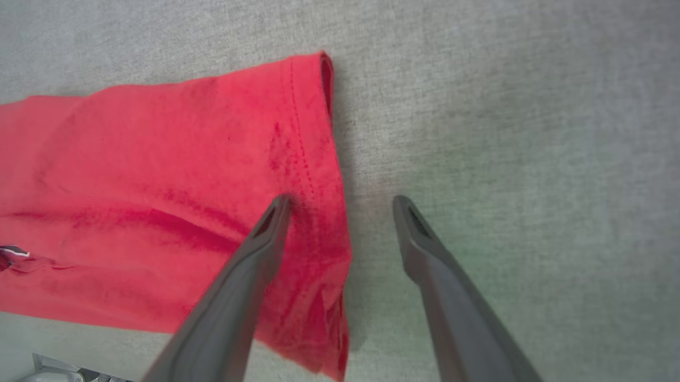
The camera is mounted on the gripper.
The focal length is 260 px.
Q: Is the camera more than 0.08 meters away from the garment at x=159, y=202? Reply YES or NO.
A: YES
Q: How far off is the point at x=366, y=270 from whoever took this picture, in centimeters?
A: 11.3
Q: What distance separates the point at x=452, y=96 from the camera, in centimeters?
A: 9.6
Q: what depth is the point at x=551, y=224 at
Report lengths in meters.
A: 0.093
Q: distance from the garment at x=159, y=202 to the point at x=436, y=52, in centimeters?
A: 14.2
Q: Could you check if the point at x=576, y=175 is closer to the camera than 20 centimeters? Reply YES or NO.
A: YES
